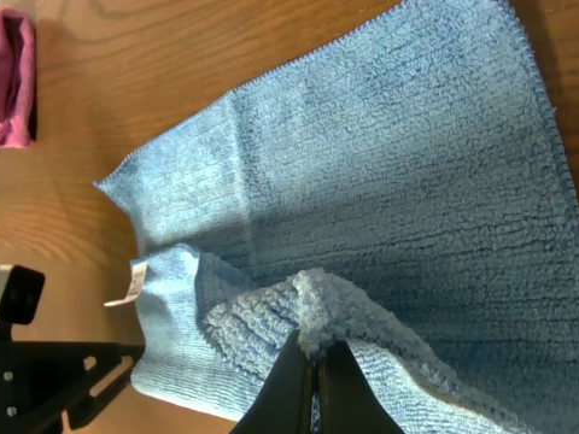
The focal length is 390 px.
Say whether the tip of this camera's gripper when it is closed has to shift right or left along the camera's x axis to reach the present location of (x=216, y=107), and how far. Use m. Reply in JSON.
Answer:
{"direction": "left", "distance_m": 0.049}

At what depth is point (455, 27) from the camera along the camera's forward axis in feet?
0.462

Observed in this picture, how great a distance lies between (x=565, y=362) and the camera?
12.0cm

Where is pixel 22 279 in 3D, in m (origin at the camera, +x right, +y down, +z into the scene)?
(-0.203, 0.047, 0.306)

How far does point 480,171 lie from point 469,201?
0.011 m

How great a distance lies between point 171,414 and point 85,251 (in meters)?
0.192

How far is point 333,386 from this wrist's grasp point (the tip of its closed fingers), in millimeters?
30

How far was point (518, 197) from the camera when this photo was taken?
0.129 m

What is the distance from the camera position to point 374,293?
168 millimetres

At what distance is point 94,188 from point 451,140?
339mm

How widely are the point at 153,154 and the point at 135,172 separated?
27 mm

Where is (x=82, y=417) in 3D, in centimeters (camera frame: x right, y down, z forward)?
(-15.7, 15.3, 30.5)

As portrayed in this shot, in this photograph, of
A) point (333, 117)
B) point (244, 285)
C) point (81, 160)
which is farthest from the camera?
point (81, 160)

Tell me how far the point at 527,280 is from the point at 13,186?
0.644m

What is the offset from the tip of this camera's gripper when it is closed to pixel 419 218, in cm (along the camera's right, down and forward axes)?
(4.7, -3.4, 5.8)

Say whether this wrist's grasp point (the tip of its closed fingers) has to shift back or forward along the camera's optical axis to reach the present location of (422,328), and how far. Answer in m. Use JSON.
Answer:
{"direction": "forward", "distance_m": 0.058}

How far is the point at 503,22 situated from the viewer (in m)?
0.129

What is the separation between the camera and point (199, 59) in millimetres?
253

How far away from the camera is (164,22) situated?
0.278 metres

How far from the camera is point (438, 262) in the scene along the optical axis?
149 millimetres

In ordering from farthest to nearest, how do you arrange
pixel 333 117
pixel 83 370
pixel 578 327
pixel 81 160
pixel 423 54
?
pixel 81 160 → pixel 83 370 → pixel 333 117 → pixel 423 54 → pixel 578 327

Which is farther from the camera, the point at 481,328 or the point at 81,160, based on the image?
the point at 81,160

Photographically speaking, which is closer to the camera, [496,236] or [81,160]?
[496,236]

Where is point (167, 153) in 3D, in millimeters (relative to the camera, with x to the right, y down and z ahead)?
(-85, -44, 278)

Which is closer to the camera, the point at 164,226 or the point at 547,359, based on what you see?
the point at 547,359

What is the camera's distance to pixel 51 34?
428mm

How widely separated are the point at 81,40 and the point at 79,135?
8.9 centimetres
